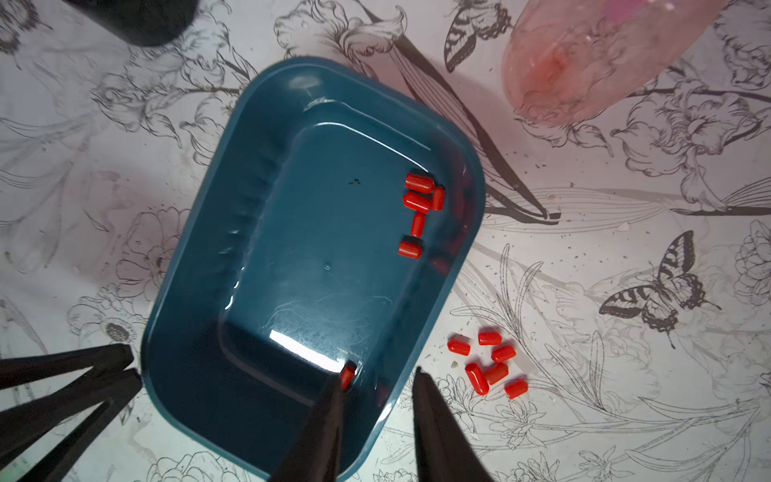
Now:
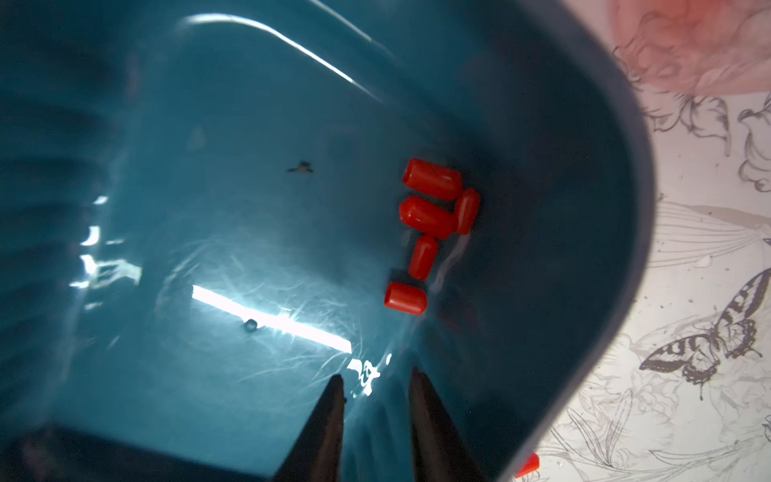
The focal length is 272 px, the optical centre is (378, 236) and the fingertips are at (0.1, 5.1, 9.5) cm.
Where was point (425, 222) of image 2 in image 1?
[416, 205]
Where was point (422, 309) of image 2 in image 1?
[418, 254]
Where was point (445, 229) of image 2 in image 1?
[427, 208]
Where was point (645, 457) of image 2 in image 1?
[637, 405]
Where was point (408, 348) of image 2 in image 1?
[416, 281]
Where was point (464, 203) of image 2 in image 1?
[436, 193]
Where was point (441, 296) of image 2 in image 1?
[430, 248]
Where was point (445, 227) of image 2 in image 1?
[427, 207]
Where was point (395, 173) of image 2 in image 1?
[401, 181]
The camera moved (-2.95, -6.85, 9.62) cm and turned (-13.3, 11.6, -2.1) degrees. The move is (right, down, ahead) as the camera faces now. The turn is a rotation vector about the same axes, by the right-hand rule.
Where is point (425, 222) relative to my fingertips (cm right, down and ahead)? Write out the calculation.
Same point in image 1: (416, 205)
Lens distortion: small
With the camera's turn undone = (416, 205) rotated by (13.3, -11.6, 2.1) degrees = (363, 139)
Shift in y = 139 - 222 = -83 px
Pixels from centre = 139 - 236 = -97 px
Depth = (focal length * move down - pixels from centre * move ahead) / shift = (272 * (-6.85) - (-97) * 9.62) / (-83) = (-1863.2 - (-933.14)) / (-83) = -930.06 / (-83) = 11.2 cm
Right of the camera = (x - centre x) * depth / focal length = (425 - 378) * 11.2 / 272 = 1.9 cm
Down from the camera = (y - centre y) * depth / focal length = (222 - 236) * 11.2 / 272 = -0.6 cm
From the fingertips = (right, down, depth) - fingertips = (1.9, -0.6, 11.2) - (0.1, 5.1, 9.5) = (1.8, -5.7, 1.7) cm
Between the fingers? no
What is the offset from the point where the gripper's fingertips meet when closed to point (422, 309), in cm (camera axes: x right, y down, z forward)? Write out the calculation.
Same point in image 1: (418, 254)
Lens distortion: small
With the camera's turn undone = (418, 254) rotated by (13.3, -11.6, 2.1) degrees = (363, 191)
Shift in y = 191 - 309 = -118 px
Pixels from centre = 191 - 236 = -45 px
Depth = (focal length * move down - pixels from centre * move ahead) / shift = (272 * (-6.85) - (-45) * 9.62) / (-118) = (-1863.2 - (-432.9)) / (-118) = -1430.3 / (-118) = 12.1 cm
Right of the camera: about 2.0 cm
Down from the camera: about 3.1 cm
From the fingertips = (right, down, depth) - fingertips = (2.0, 3.1, 12.1) - (0.1, 5.1, 9.5) = (1.9, -2.0, 2.6) cm
Between the fingers? no
